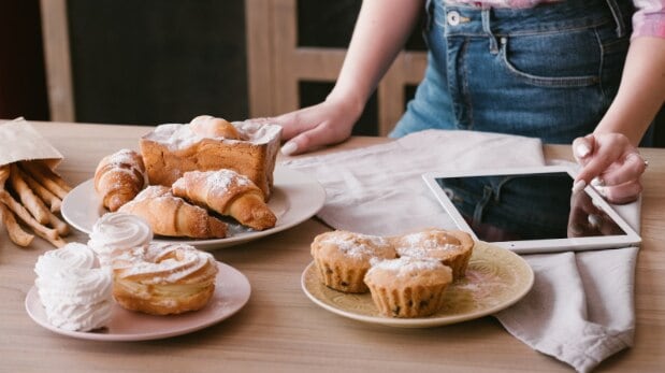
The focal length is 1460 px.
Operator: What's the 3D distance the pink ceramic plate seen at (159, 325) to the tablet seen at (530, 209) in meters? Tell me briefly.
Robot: Somewhere around 0.48 m.
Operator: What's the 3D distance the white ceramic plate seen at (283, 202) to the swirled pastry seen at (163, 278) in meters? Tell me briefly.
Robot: Somewhere around 0.33 m.
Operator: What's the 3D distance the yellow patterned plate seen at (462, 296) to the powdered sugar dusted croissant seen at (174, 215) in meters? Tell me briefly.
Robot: Somewhere around 0.31 m.
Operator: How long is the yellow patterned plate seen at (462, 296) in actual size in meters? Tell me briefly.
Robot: 0.21 m.
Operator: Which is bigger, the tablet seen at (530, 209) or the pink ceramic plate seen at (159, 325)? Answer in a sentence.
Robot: It's the tablet.
